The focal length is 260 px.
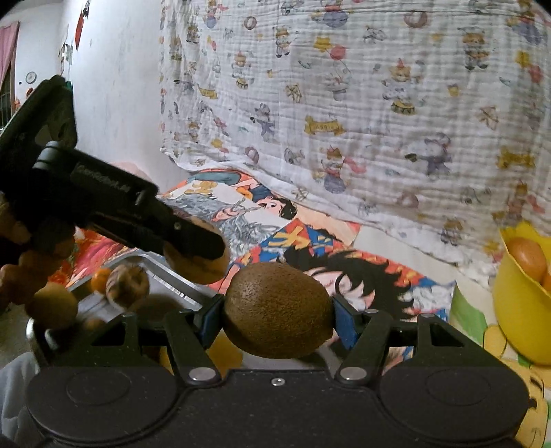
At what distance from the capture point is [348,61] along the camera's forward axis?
31.3cm

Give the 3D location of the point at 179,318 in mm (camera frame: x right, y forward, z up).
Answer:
(-37, 87, -30)

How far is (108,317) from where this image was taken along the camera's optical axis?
0.23 metres

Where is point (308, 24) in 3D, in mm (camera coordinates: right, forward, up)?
(49, 314, 350)

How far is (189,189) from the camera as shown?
48.8 centimetres

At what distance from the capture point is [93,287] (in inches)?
9.43

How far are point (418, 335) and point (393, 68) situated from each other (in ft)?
1.19

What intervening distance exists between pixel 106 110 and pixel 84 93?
0.69 meters

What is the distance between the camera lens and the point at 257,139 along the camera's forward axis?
1.589 feet

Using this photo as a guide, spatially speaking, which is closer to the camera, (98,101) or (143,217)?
(143,217)

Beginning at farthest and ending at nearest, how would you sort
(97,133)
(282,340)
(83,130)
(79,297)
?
(83,130) → (97,133) → (79,297) → (282,340)

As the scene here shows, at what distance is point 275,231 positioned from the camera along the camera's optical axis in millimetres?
395

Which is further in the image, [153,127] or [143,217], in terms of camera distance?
[153,127]

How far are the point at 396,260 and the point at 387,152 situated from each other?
0.527 feet

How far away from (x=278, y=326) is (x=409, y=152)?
1.079ft

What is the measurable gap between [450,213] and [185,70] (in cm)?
67.4

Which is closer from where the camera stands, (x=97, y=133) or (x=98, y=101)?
(x=98, y=101)

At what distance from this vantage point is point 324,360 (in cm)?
19.8

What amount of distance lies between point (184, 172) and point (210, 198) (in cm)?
34.5

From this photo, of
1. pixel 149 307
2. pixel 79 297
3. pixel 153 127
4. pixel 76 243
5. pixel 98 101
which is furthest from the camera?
pixel 98 101

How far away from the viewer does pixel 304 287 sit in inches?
4.77

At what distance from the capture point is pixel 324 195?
17.17 inches

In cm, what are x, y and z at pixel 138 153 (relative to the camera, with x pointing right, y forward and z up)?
(-57.8, 91.0, 34.8)
